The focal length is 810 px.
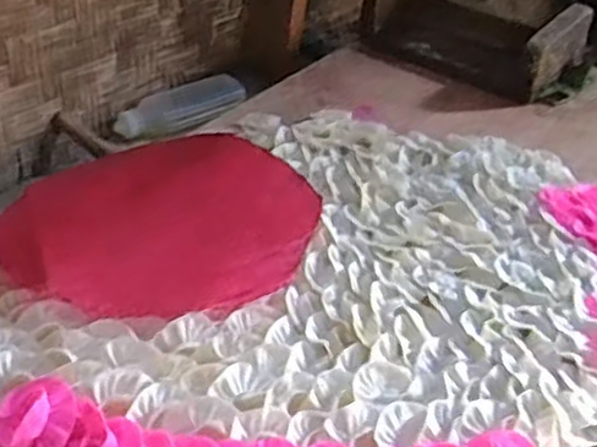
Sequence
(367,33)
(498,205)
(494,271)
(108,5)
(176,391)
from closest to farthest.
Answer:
(176,391)
(494,271)
(498,205)
(108,5)
(367,33)

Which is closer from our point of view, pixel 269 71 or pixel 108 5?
pixel 108 5

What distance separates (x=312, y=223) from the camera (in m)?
0.90

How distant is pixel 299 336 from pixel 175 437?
16.9 cm

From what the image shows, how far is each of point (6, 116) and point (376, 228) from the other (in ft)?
1.68

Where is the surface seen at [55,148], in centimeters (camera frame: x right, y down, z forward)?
(-35.0, -10.7, 114.4)

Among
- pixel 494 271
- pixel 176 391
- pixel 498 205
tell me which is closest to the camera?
pixel 176 391

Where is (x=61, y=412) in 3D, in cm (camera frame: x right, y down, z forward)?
(-19.4, 15.4, 65.8)

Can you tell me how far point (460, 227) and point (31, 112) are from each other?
0.59 meters

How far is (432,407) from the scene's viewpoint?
712 millimetres

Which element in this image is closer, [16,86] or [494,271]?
[494,271]

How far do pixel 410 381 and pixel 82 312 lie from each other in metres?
0.30

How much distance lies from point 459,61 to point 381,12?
171 mm

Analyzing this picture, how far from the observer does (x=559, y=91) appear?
1.24 meters

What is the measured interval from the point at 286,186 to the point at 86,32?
1.278ft

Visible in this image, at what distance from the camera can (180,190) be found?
910 mm

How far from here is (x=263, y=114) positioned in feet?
3.65

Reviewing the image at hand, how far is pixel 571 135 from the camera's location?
44.89 inches

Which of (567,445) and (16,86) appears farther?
(16,86)

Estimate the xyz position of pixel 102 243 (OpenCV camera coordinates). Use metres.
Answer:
(-0.200, 0.020, 0.816)

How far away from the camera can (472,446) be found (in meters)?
0.68

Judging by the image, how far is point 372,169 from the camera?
101.8cm

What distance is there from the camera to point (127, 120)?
1239 millimetres
